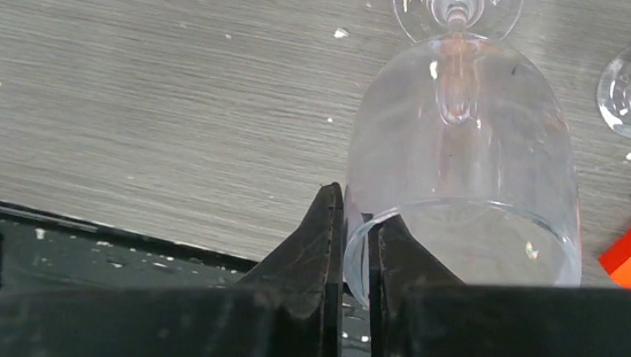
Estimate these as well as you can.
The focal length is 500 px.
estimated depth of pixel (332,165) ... 38cm.
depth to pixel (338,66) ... 35cm.
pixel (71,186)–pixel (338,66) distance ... 24cm.
